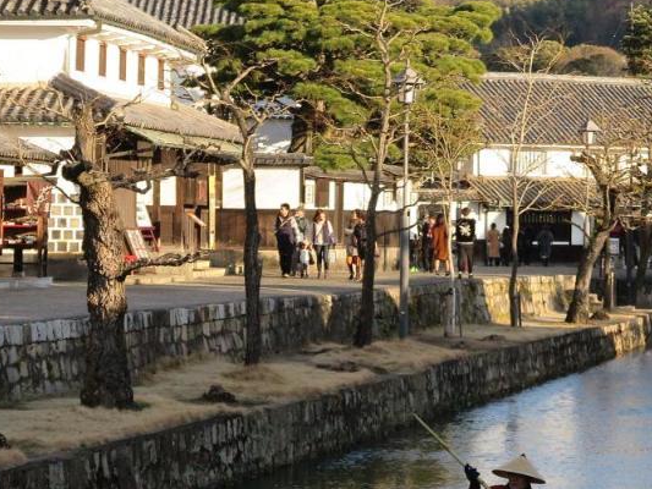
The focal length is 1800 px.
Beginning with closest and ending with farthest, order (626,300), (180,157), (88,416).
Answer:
1. (88,416)
2. (180,157)
3. (626,300)

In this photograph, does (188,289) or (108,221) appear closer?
(108,221)

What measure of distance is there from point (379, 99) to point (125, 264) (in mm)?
25710

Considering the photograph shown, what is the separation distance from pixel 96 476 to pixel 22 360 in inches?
180

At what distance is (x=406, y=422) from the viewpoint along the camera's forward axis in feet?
103

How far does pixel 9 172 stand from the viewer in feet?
132

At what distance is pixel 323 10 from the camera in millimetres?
48097

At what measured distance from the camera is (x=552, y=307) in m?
53.9

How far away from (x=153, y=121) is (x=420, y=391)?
45.8ft

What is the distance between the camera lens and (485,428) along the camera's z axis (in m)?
31.5

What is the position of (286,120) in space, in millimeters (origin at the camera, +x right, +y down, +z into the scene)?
(-1194, -3780, 55268)

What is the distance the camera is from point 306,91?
48492mm

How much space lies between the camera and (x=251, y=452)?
2462cm

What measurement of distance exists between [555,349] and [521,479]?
2858 centimetres

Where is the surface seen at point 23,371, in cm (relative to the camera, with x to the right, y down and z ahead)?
(-403, 169, 2400)

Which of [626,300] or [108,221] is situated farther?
[626,300]

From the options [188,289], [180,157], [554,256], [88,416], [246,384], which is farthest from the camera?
[554,256]

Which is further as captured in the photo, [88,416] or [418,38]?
[418,38]

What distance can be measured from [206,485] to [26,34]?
22.0 meters

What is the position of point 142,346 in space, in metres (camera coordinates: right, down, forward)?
(-2.82, 1.57, 27.67)

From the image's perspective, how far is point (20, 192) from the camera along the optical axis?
134ft

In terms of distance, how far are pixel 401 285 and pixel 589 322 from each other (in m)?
12.2

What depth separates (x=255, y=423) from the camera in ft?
81.3
